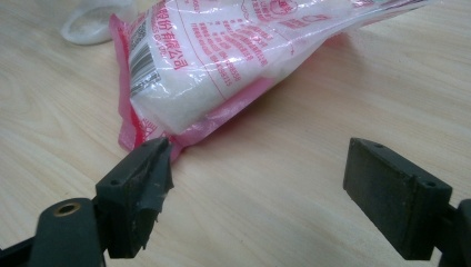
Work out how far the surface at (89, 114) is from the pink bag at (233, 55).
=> Approx. 12.3 centimetres.
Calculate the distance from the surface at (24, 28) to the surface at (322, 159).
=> Approx. 32.0 centimetres.
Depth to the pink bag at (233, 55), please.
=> Approx. 12.3 centimetres.
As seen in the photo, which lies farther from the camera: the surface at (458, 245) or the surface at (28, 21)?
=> The surface at (28, 21).
